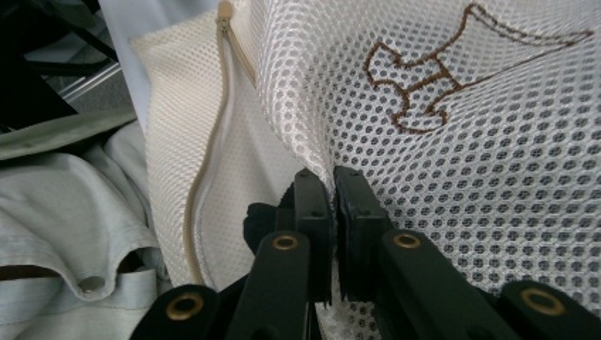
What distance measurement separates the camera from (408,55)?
0.18 metres

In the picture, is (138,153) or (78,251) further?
(138,153)

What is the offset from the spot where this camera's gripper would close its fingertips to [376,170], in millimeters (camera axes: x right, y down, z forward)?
(29, -6, 40)

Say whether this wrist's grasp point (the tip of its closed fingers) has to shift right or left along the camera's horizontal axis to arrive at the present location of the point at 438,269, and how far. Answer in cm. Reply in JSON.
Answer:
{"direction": "right", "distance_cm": 1.8}

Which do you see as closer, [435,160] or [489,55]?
[435,160]

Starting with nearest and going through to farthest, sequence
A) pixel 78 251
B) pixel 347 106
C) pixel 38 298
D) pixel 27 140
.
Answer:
pixel 347 106, pixel 38 298, pixel 78 251, pixel 27 140

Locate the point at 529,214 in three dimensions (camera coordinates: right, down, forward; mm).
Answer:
(87, 17, 116)

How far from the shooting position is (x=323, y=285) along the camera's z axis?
0.08 meters

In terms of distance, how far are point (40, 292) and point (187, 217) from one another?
110mm

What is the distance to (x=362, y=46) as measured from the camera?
0.564ft

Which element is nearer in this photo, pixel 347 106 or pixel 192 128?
pixel 347 106

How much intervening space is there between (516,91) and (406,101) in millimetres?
52

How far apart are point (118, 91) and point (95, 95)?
0.12 m

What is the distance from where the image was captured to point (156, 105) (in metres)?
0.23

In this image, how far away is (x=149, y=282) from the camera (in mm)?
217

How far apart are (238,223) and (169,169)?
0.06 metres

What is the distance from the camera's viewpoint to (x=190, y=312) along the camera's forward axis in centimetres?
5.3

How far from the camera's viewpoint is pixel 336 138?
6.29 inches

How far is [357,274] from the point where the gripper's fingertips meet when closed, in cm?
4.1

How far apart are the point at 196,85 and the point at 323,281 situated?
19.0 cm

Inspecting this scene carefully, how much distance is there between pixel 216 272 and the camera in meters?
0.18

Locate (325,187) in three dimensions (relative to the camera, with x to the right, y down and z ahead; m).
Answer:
(0.008, 0.006, 0.095)

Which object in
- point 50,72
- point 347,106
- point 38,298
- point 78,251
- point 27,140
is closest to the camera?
point 347,106

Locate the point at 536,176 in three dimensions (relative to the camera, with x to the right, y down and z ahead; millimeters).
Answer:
(92, 3, 119)

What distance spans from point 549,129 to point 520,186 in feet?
0.09

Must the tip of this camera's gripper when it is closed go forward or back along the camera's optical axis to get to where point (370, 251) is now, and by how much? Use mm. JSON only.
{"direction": "back", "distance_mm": 37}

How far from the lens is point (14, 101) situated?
1.210 ft
